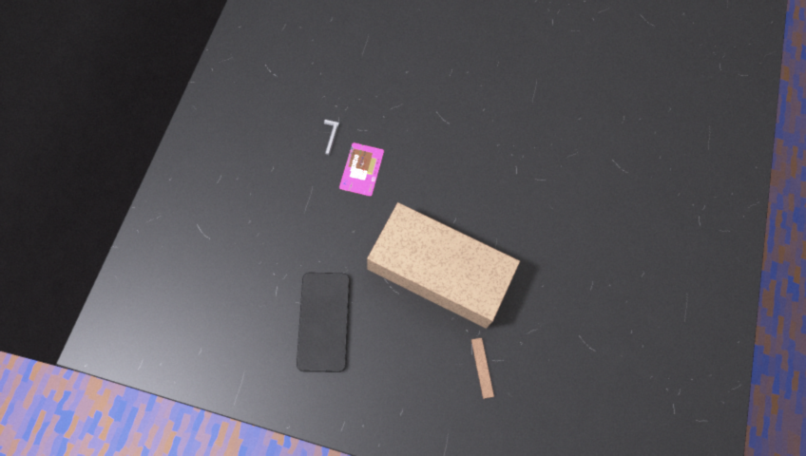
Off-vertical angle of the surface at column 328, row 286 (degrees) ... 90
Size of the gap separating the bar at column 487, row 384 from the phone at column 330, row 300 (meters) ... 0.19
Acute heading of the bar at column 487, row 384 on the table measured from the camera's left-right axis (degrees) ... 80
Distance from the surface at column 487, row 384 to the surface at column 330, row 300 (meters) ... 0.26
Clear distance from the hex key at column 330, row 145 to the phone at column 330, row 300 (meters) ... 0.20
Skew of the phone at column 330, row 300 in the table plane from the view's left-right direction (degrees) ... 89
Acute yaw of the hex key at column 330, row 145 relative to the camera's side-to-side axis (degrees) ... 77
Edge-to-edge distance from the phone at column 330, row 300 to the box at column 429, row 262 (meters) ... 0.03
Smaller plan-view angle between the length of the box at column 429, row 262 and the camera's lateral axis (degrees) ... 27
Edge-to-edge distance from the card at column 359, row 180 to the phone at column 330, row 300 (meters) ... 0.14
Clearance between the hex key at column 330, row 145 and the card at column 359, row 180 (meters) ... 0.03
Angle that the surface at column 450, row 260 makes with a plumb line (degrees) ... 90
